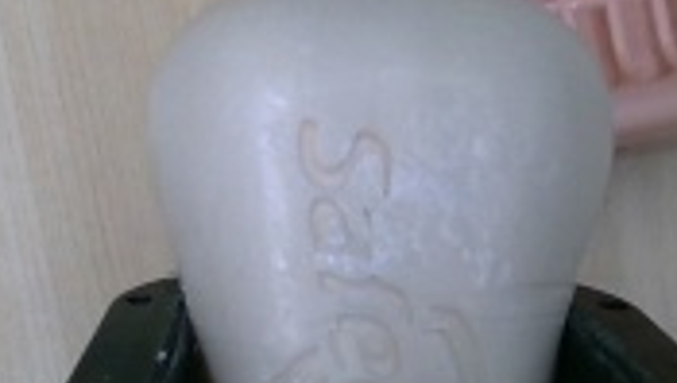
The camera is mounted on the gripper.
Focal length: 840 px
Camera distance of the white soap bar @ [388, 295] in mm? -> ~68 mm
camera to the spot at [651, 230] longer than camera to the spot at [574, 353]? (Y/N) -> Y
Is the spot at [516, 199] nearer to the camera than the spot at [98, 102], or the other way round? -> The spot at [516, 199]
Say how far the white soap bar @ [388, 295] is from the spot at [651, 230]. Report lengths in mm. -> ~123 mm
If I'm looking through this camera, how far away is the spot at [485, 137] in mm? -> ~71 mm
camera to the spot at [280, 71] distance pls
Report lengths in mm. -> ~71 mm
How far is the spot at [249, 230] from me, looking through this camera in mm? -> ~70 mm
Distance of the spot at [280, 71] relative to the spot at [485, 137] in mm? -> ~18 mm
